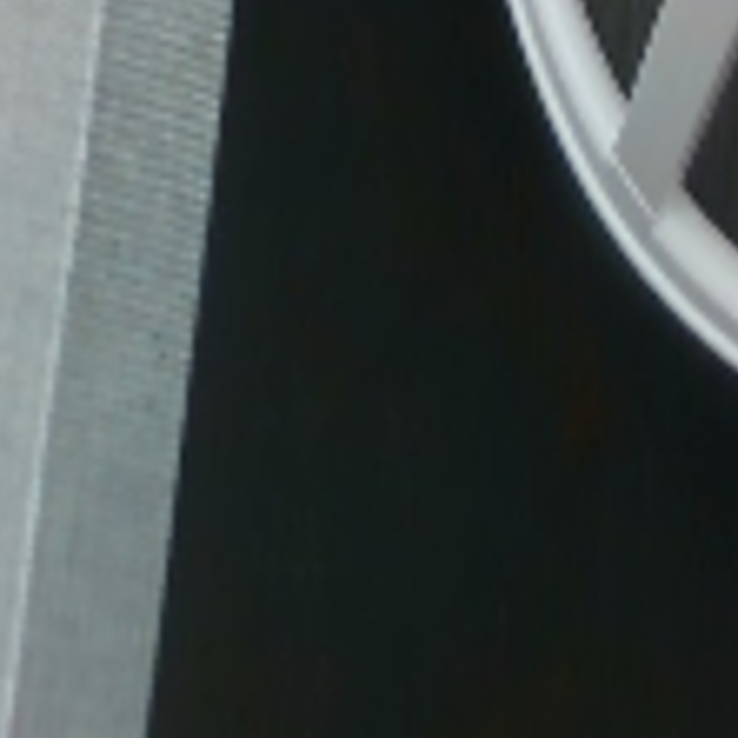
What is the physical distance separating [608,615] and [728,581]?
38 millimetres

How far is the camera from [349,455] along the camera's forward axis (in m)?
0.512

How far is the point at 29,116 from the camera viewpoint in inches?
20.78

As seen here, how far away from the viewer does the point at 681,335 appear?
0.518 meters

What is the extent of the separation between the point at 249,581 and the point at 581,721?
4.21 inches

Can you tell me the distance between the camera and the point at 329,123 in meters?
0.528

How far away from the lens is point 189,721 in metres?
0.499

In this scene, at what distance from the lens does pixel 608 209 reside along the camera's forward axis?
510mm

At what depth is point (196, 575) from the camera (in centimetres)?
50.6

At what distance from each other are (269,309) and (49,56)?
0.297 feet

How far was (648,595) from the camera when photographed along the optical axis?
50.6cm

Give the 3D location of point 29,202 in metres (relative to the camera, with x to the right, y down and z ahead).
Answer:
(-0.108, -0.035, 0.523)

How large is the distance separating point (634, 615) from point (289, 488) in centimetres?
11.1

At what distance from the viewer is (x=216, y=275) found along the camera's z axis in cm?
52.0

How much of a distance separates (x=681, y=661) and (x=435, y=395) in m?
0.094

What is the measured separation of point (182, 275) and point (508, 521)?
0.116 meters

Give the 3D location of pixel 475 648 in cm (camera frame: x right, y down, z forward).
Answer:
(3.3, 5.8, 50.3)

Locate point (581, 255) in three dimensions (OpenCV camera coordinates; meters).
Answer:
(0.068, -0.024, 0.522)
